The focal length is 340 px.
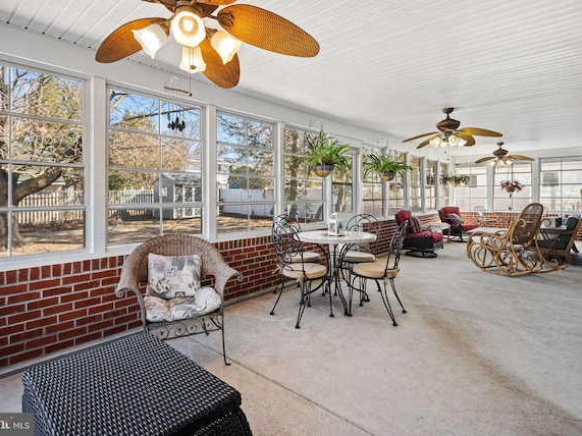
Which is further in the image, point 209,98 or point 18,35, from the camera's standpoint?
point 209,98

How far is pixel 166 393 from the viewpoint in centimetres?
140

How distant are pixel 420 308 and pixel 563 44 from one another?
2.65 metres

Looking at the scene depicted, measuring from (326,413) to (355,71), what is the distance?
9.75ft

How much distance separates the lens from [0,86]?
2.50m

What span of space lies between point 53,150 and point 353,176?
461cm

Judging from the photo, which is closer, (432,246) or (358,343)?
(358,343)

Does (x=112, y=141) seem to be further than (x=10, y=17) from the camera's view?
Yes

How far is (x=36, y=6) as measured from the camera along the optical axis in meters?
2.22

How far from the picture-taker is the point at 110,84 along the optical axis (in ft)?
9.82

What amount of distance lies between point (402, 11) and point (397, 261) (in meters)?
2.08

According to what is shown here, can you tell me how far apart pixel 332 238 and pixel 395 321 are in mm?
985

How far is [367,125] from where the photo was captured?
6.00 meters

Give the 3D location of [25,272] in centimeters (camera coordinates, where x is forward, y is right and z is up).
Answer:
(251, -193, -40)

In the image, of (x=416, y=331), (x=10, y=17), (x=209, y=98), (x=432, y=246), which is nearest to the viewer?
(x=10, y=17)

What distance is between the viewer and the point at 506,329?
122 inches

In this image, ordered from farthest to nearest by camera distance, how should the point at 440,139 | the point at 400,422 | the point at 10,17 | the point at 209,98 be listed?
the point at 440,139 > the point at 209,98 > the point at 10,17 > the point at 400,422

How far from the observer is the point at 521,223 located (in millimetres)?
5199

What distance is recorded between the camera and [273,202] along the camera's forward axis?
15.0ft

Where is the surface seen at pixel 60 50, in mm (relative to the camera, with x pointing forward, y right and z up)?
(2662, -1785, 1300)

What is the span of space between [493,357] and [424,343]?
483 millimetres

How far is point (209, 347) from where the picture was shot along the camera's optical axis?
2.76 m

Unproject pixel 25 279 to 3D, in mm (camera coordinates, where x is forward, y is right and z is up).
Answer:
(2505, -1933, -450)
